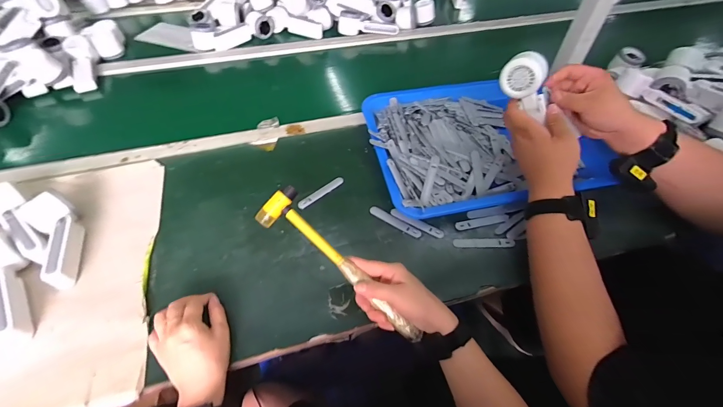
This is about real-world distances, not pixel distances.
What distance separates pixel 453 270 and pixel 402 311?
13.6cm

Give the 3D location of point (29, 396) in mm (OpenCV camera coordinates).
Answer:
(-397, 230, 400)

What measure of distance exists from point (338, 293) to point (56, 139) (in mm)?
782

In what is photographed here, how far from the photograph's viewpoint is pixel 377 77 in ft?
3.421

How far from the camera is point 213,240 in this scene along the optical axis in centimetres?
53.7

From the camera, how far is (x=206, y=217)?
562 millimetres

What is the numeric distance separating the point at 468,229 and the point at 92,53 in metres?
0.984

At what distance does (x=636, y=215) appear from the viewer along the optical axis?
21.74 inches

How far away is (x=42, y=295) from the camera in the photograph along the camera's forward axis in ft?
1.555

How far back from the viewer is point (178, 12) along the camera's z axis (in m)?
1.118

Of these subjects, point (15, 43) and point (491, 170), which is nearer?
point (491, 170)

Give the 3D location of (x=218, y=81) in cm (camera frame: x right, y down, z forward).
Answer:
(-40.5, -34.5, 94.9)

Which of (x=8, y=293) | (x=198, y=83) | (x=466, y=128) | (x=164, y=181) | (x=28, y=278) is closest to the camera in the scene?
(x=8, y=293)

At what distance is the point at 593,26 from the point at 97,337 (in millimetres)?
1003

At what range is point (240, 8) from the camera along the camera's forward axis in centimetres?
91.1

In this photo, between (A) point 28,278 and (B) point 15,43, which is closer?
(A) point 28,278

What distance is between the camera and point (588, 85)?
20.25 inches

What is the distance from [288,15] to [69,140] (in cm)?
63.8

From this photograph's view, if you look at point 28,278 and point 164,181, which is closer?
point 28,278

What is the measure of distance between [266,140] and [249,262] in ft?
0.902

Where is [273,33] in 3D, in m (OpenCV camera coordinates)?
(-0.254, -0.493, 0.971)

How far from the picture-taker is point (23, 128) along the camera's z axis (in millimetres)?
736

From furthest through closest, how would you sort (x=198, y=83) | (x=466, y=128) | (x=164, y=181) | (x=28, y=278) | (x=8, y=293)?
(x=198, y=83) → (x=466, y=128) → (x=164, y=181) → (x=28, y=278) → (x=8, y=293)
